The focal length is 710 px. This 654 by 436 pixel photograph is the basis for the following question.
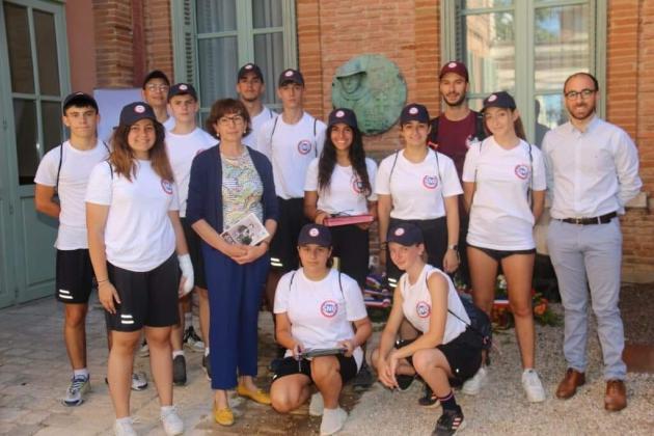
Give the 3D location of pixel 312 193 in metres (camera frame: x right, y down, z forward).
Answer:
(-0.10, -0.17, 4.85)

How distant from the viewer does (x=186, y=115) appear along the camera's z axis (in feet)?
15.8

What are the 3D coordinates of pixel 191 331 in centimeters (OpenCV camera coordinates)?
(-109, 92, 568)

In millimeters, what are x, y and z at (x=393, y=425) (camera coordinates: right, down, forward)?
(391, 1209, 4117)

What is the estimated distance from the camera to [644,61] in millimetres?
6742

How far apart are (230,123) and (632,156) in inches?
92.1

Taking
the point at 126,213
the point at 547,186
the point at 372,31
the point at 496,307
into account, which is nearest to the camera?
the point at 126,213

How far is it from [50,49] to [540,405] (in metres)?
6.31

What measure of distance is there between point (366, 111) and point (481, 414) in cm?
416

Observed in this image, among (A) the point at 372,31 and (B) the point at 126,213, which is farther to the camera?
(A) the point at 372,31

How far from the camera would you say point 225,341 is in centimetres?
414

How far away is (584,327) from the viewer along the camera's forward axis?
4.32 meters

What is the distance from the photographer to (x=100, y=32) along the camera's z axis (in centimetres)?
817

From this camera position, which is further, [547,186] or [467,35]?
[467,35]

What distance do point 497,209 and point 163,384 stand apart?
2.19 metres

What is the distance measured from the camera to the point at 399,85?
7492mm

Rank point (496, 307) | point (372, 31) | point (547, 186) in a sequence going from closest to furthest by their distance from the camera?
point (547, 186), point (496, 307), point (372, 31)

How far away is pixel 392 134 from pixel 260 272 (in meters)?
3.75

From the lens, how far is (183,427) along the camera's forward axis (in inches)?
161

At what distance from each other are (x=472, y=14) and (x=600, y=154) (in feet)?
12.8

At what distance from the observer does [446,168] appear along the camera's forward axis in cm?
444

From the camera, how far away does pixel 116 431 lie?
389 cm

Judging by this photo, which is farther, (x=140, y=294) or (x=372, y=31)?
(x=372, y=31)
